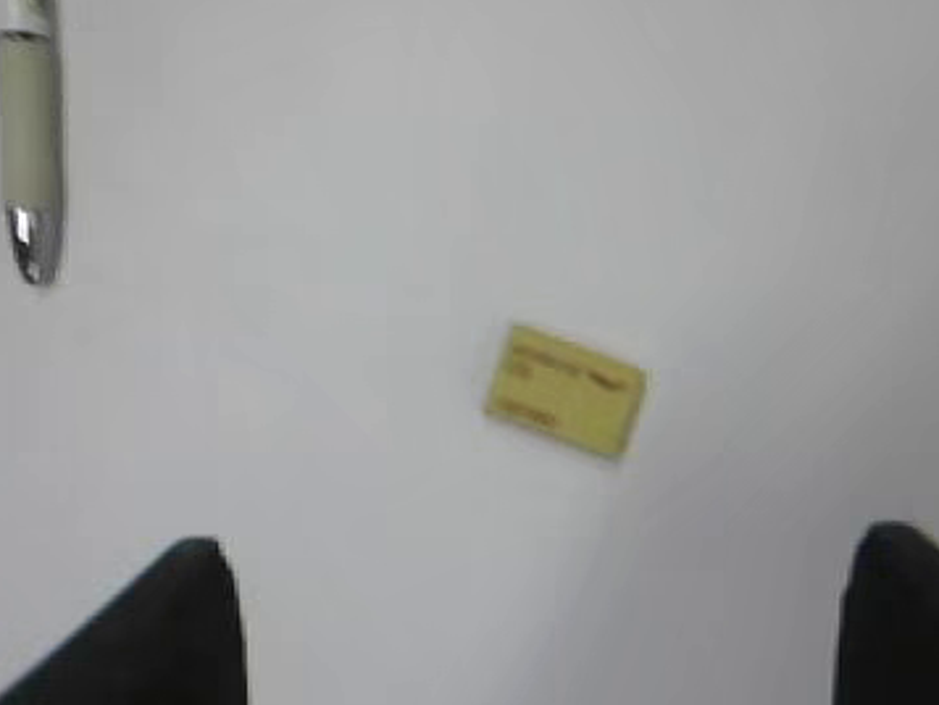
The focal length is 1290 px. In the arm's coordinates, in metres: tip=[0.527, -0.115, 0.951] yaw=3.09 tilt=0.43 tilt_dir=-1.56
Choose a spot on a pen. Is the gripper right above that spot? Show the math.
Pen: at (24, 22)
Spot straight below the gripper: (554, 477)
Gap right in the image: about -0.114 m
Gap up in the image: about 0.101 m
Image right, in the arm's axes = (cos(yaw), sin(yaw)) = (cos(3.09), sin(3.09)) = (-0.999, 0.052)
Image up, in the arm's axes = (-sin(yaw), cos(yaw)) = (-0.052, -0.999)
Move = gap right * image right + gap up * image up = -0.114 * (-0.999, 0.052) + 0.101 * (-0.052, -0.999) = (0.109, -0.107) m
Target = tip + move = (0.527, -0.115) + (0.109, -0.107) = (0.636, -0.222) m
Length of the move = sqrt(0.109^2 + (-0.107)^2) = 0.153 m
Lined up (within 0.02 m)? 0.153 >= 0.02, so no
